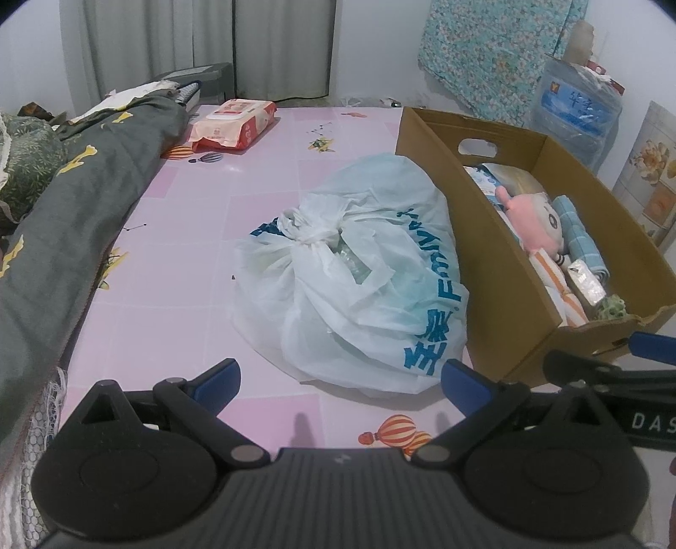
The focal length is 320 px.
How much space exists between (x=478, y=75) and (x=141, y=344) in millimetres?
1682

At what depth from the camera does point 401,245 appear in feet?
0.727

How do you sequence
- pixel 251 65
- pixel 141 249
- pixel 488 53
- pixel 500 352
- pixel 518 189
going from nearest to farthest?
pixel 500 352, pixel 141 249, pixel 518 189, pixel 488 53, pixel 251 65

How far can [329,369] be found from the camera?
0.215 meters

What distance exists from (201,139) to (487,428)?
0.585 metres

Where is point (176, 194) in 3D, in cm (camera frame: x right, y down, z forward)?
(-23.9, -13.6, 40.0)

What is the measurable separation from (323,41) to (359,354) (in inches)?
93.10

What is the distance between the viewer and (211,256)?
32.7cm

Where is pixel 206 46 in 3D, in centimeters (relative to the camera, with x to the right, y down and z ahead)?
(-97.8, -176.2, 163.4)

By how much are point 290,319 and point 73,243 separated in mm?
288

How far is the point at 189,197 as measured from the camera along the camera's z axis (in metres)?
0.396

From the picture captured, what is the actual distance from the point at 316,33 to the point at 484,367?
7.783 feet

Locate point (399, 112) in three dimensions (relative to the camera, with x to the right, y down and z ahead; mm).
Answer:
(150, -444, 701)

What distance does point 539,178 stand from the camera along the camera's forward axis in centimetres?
44.8

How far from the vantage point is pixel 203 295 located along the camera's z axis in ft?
0.954

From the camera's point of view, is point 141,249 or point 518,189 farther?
point 518,189

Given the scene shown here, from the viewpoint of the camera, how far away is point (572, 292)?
10.51 inches

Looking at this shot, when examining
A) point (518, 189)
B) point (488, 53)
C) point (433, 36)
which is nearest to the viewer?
point (518, 189)

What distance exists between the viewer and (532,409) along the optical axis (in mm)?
76

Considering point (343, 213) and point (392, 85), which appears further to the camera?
point (392, 85)

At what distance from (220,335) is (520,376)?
254mm

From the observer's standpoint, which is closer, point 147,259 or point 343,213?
point 343,213

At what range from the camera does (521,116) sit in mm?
1006
